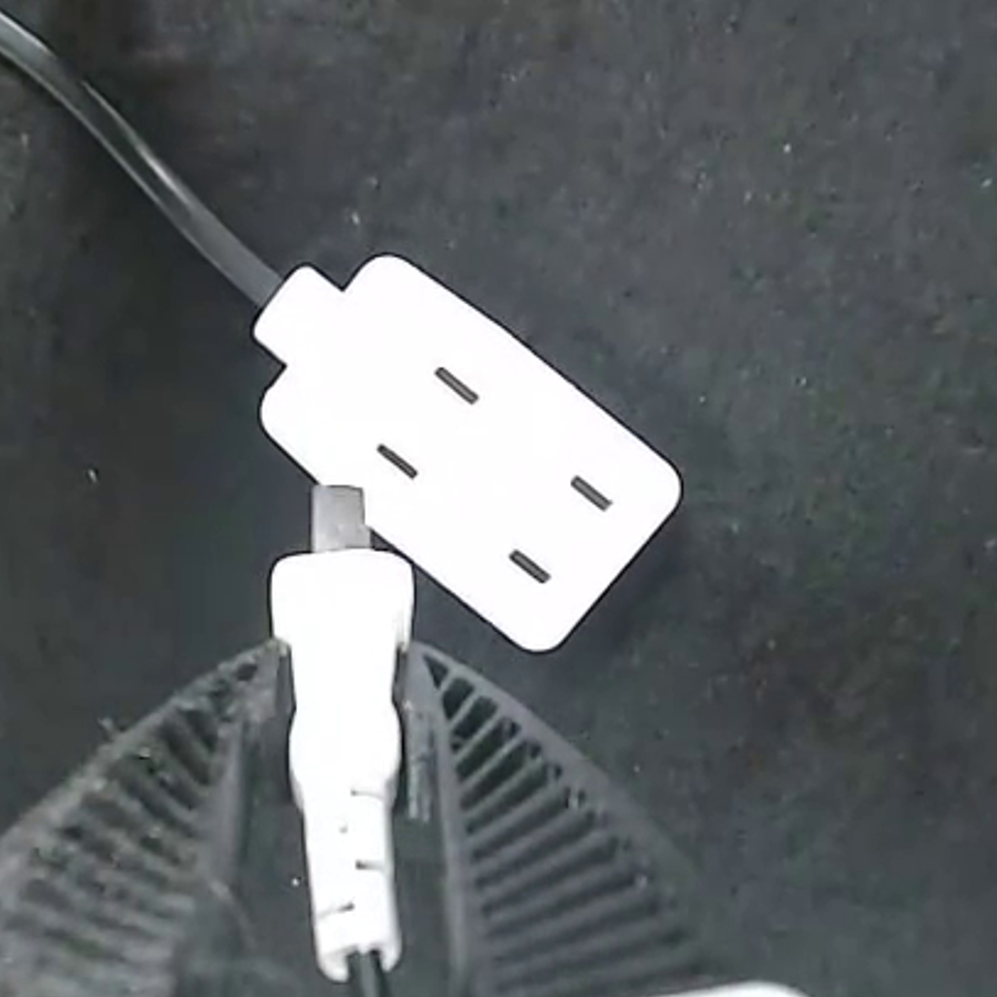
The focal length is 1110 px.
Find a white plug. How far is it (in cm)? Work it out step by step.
Location: (493, 471)
Edge pixels: (276, 297), (618, 575)
Span in the image = sqrt((618 - 276)^2 + (575 - 297)^2) = 441 px
True span ≈ 5.6 cm
Depth = focal length * true span / span in the image = 1110 * 5.6 / 441 = 14.1 cm
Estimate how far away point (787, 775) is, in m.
0.160
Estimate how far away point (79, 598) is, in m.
0.165
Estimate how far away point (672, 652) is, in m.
0.159
